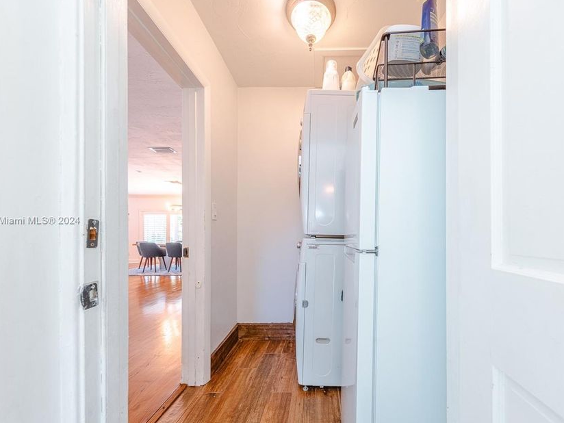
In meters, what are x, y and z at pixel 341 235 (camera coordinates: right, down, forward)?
(0.39, 0.16, 1.79)

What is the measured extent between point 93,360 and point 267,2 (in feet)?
6.37

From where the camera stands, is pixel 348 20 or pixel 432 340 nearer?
pixel 432 340

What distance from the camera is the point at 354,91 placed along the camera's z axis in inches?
71.1

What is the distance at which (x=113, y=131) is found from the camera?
2.41ft

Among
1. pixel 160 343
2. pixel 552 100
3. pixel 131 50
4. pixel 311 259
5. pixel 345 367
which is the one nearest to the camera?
pixel 552 100

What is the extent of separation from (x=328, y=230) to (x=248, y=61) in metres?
1.56

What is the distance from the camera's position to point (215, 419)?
156cm

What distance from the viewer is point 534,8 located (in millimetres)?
378

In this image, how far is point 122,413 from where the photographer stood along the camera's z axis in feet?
2.49

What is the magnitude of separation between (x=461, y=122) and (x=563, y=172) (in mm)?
288

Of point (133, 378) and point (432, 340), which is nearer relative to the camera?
point (432, 340)

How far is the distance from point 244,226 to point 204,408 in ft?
4.97

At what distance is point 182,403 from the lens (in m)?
1.72

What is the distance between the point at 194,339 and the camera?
6.18ft

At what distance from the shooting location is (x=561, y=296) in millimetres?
321

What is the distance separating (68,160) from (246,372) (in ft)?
6.32

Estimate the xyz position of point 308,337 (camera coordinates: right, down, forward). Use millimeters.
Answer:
(179, 809, 1800)

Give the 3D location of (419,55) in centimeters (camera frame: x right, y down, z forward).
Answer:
(51, -57, 103)

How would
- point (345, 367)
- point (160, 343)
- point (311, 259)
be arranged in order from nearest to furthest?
point (345, 367) < point (311, 259) < point (160, 343)

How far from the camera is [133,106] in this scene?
3397mm

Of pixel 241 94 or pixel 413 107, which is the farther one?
pixel 241 94

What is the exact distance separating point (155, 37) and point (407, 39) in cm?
119
